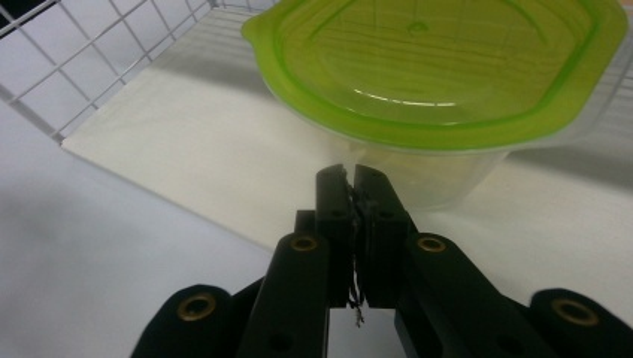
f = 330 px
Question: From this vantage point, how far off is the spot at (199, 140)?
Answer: 6.9 inches

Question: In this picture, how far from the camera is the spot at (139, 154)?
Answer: 6.9 inches

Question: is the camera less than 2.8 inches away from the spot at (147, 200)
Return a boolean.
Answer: false

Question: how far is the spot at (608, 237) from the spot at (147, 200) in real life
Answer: 8.1 inches

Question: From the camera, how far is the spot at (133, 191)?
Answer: 7.1 inches

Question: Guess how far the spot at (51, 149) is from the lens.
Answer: 8.3 inches

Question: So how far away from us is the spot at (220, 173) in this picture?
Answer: 6.3 inches

